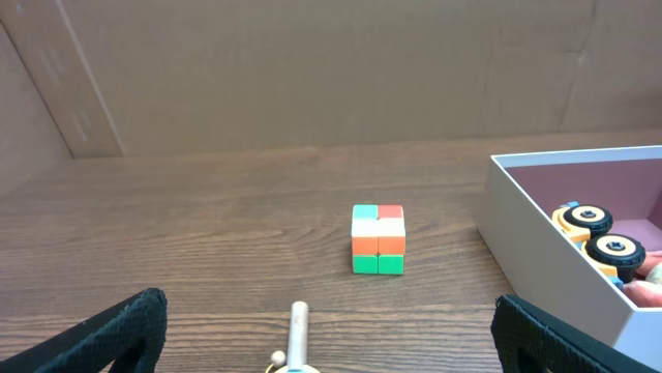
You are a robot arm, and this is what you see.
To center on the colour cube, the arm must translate right.
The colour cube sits 32.0 centimeters from the camera.
